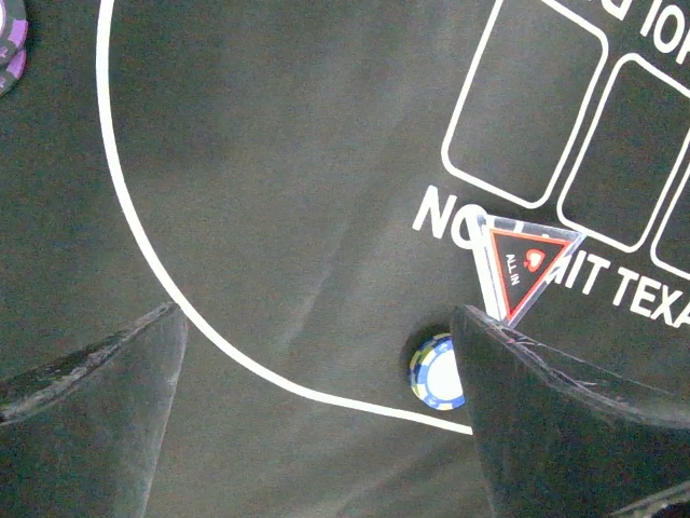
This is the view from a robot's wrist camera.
[INFO] the point at (201, 363) depth (centimeters): 20
[INFO] 3D distance between the point at (340, 272) and the point at (265, 163) (centimeters): 6
[INFO] range to the point at (429, 315) (centimeters): 24
[INFO] the point at (583, 35) depth estimate (centimeters): 24
[INFO] depth at the point at (60, 241) (centimeters): 17
[INFO] the point at (340, 272) range from camera (centimeters): 22
[INFO] measured depth of the point at (179, 267) (centimeters): 19
[INFO] distance from the point at (583, 35) to the point at (60, 241) (centimeters): 26
